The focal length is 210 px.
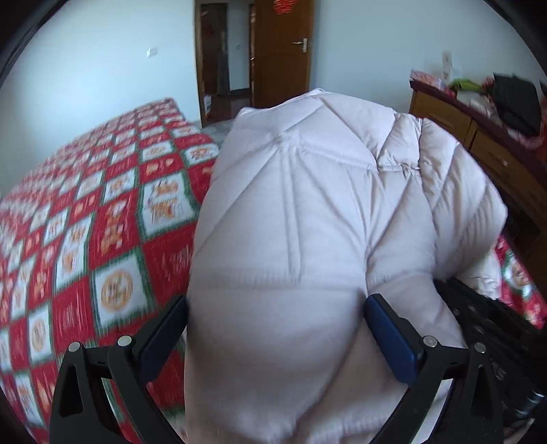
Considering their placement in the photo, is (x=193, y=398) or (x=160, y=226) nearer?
(x=193, y=398)

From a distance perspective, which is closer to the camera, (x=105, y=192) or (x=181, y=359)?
(x=181, y=359)

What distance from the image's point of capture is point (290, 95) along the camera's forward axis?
6.062 feet

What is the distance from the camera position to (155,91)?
4.747 ft

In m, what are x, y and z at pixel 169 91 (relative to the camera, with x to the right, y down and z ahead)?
(-1.069, -1.439, 1.536)

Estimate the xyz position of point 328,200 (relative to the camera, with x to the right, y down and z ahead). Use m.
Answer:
(0.028, -0.018, 0.108)

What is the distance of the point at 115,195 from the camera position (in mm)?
300

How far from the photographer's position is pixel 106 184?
1.070 ft

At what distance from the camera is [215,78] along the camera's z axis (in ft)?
9.319

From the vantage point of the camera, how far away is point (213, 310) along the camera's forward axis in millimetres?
87

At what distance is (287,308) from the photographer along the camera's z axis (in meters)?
0.084

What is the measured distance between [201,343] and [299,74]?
86.44 inches

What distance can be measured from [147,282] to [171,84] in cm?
222.3

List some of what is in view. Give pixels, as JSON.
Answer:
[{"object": "open brown door", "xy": [280, 51]}, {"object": "wooden dresser", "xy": [479, 136]}]

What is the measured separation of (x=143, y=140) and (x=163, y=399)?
60.0cm

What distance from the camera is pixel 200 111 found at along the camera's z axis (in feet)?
6.300

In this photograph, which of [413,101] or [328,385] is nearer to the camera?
[328,385]

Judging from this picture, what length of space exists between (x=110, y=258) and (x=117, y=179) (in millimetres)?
222
